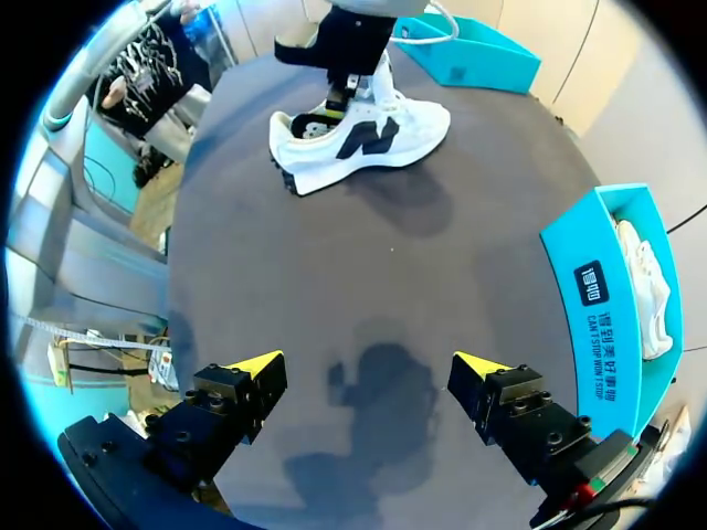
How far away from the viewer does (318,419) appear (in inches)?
9.83

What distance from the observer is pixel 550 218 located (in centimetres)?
30.5

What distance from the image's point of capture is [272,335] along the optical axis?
0.280 meters

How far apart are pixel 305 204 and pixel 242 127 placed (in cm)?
30.7

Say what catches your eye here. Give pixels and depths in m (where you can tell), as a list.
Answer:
- shoe [365,133]: 0.265 m
- box [597,287]

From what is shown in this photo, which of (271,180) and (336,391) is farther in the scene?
(271,180)

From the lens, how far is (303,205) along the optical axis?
0.327 m

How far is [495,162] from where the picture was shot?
0.335 m

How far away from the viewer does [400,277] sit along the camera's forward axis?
29.2cm

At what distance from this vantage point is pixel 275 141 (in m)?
0.244

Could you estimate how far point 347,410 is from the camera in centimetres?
25.2

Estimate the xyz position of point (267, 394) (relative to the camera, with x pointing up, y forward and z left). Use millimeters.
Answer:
(-49, 77, 40)

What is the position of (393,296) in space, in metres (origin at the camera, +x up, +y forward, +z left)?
(-0.031, 0.287, -0.030)

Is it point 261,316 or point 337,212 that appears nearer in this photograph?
point 261,316

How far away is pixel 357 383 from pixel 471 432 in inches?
6.72

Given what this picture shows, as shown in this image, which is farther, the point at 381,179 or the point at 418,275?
the point at 381,179

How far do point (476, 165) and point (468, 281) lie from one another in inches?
8.07

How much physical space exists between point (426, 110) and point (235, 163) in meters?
0.362
